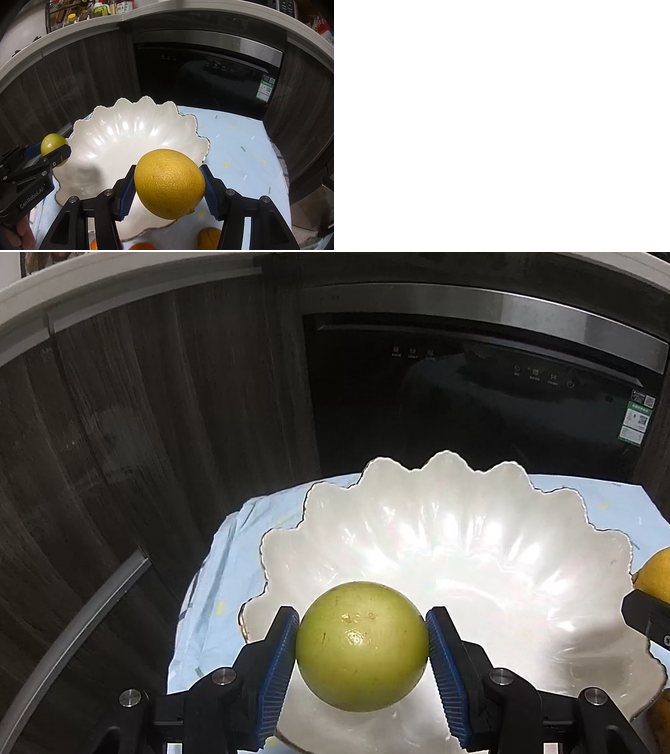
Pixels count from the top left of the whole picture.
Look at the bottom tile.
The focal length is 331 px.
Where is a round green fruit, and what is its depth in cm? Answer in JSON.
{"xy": [362, 646], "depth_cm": 9.2}
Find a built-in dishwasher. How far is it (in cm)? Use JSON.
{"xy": [483, 391], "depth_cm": 44.2}
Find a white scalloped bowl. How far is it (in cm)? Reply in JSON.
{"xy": [472, 531], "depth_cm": 28.2}
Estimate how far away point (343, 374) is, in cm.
52.4
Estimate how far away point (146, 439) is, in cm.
34.7
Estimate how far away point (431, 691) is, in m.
0.20
